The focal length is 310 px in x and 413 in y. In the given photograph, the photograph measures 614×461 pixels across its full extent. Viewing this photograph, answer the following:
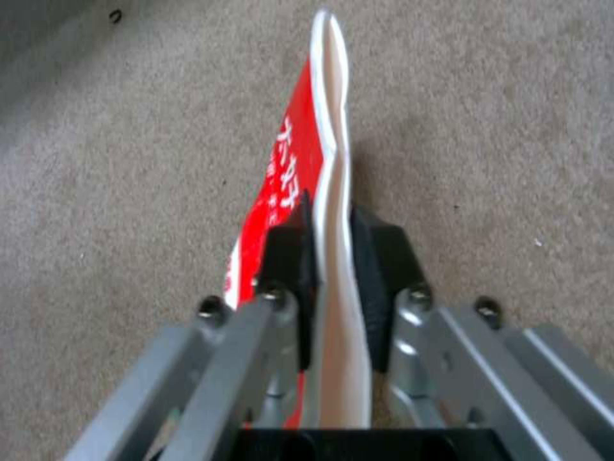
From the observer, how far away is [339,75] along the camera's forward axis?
0.132m
